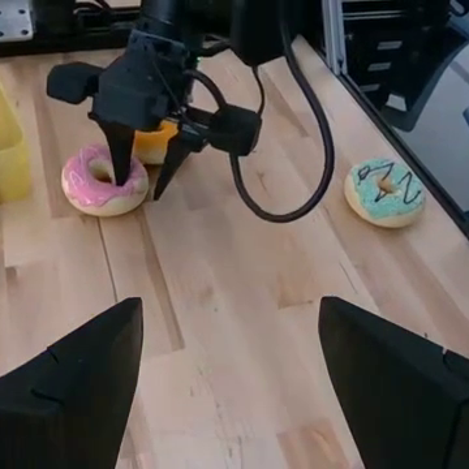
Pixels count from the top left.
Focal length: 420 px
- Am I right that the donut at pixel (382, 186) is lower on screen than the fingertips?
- No.
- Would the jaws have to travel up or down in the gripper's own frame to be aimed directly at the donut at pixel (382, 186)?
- Move down.
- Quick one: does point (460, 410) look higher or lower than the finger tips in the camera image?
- Point (460, 410) is lower in the camera image.
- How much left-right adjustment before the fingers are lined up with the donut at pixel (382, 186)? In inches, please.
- 7.0 in right, more or less.
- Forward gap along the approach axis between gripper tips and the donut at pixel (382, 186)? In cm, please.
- 32.2 cm or so.
